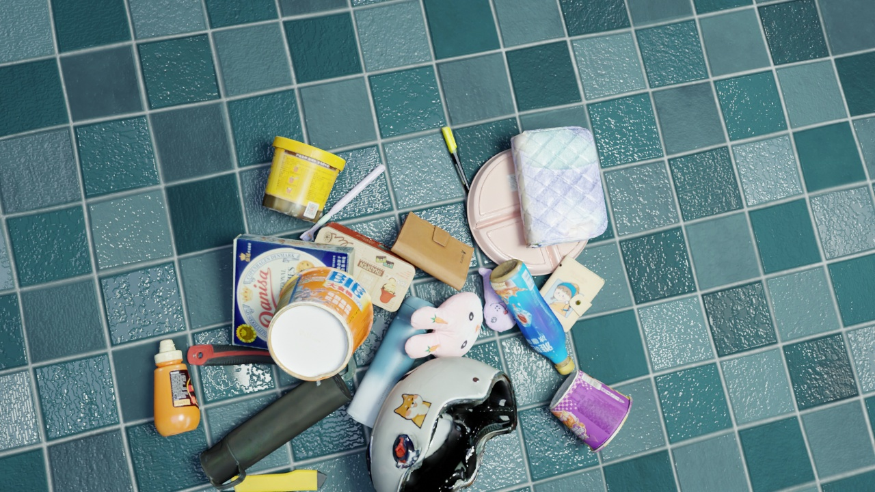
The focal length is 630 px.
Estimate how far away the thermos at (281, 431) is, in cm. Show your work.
Edge pixels: (206, 475), (342, 379)
Actual size across the view ≈ 26.2 cm
Size in the image = √((342 - 206)² + (475 - 379)²) = 166 px
Depth = focal length · actual size / size in the image = 630 · 26.2 / 166 = 99.4 cm
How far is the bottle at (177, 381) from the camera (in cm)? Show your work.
Edge pixels: (160, 341), (183, 432)
Actual size across the view ≈ 15.0 cm
Size in the image = √((183 - 160)² + (432 - 341)²) = 94 px
Depth = focal length · actual size / size in the image = 630 · 15.0 / 94 = 100.5 cm
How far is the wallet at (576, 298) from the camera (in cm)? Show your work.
Edge pixels: (602, 278), (563, 329)
Actual size across the view ≈ 11.0 cm
Size in the image = √((602 - 563)² + (329 - 278)²) = 64 px
Depth = focal length · actual size / size in the image = 630 · 11.0 / 64 = 108.3 cm
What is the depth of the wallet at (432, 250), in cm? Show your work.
Edge pixels: (399, 231), (467, 271)
Actual size across the view ≈ 13.1 cm
Size in the image = √((467 - 399)² + (271 - 231)²) = 79 px
Depth = focal length · actual size / size in the image = 630 · 13.1 / 79 = 104.5 cm
